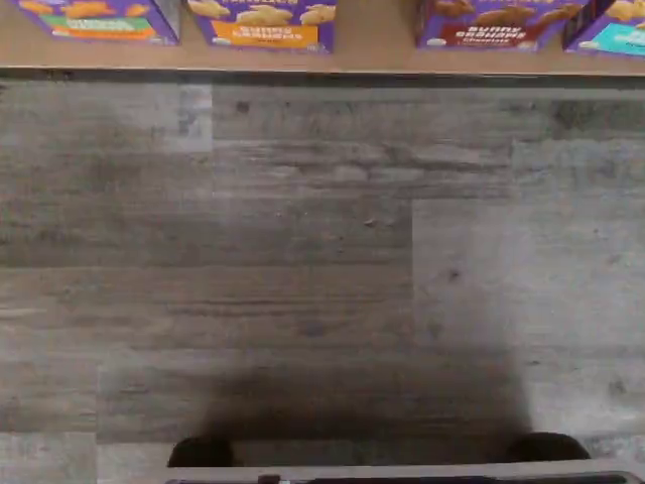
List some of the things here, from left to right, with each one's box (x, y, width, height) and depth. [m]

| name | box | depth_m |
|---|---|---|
| purple snack box | [187, 0, 150, 53] | 0.605 |
| purple snack box | [417, 0, 171, 51] | 0.614 |
| purple snack box | [562, 0, 83, 56] | 0.625 |

